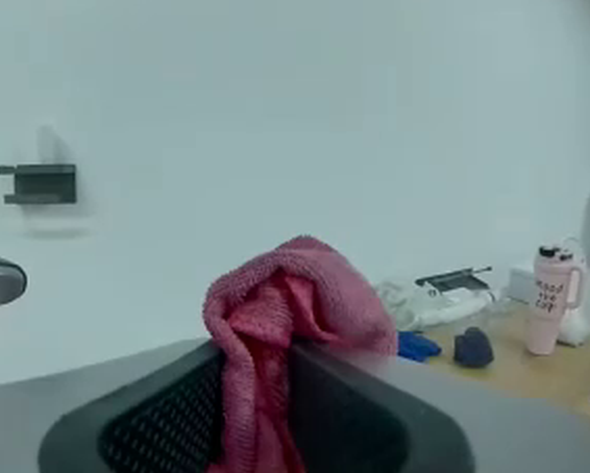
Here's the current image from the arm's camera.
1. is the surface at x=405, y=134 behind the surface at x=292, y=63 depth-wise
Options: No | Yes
Yes
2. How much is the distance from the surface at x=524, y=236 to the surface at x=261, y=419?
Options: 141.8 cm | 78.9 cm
141.8 cm
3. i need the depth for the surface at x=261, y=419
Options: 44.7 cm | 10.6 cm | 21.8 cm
10.6 cm
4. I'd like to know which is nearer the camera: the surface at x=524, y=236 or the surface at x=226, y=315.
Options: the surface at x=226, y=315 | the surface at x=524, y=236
the surface at x=226, y=315
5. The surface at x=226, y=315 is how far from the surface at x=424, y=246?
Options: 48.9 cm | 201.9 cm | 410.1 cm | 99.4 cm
99.4 cm
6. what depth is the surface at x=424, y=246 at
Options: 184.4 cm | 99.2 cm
99.2 cm
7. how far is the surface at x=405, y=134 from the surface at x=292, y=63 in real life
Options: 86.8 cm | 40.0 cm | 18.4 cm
40.0 cm
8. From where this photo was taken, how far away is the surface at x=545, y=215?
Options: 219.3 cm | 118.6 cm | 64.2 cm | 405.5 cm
118.6 cm
